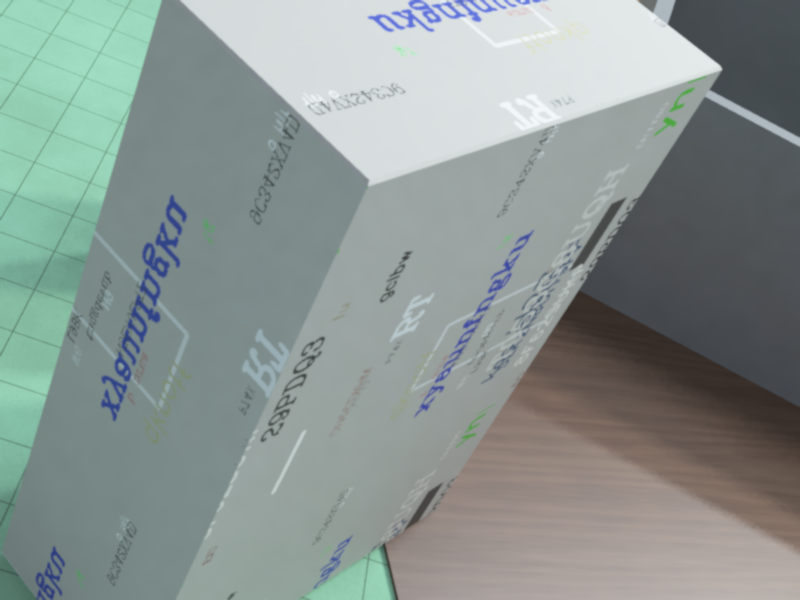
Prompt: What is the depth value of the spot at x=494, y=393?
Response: 40.5 centimetres.

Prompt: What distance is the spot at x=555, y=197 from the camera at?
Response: 31.3 centimetres.

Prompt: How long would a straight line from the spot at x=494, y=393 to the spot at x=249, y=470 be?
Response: 13.0 centimetres.

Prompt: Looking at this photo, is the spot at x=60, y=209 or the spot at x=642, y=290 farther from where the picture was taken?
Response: The spot at x=642, y=290.

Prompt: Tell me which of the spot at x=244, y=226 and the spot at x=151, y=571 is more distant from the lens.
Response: The spot at x=151, y=571.

